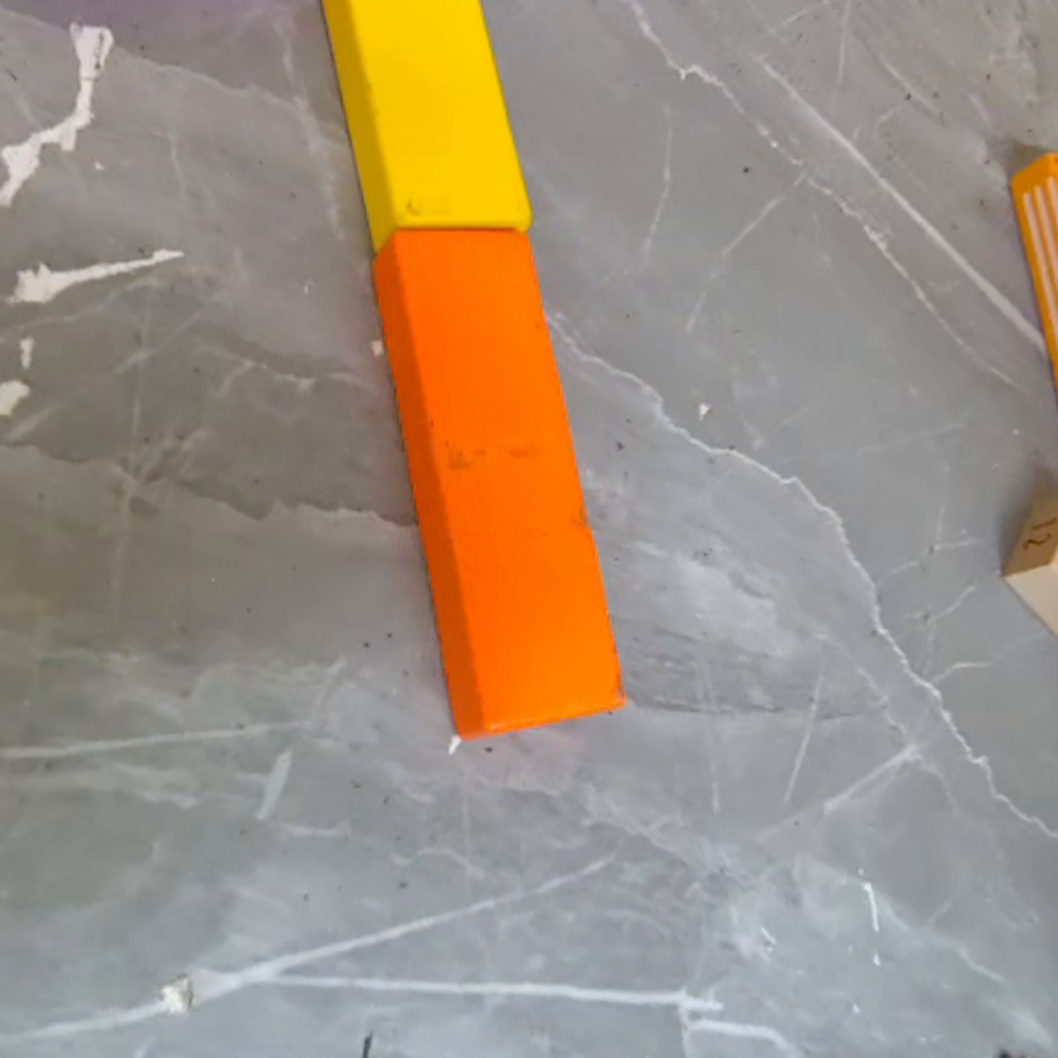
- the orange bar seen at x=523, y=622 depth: 19.1 cm
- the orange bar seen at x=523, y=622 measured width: 3.1 cm
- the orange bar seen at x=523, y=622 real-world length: 8.9 cm
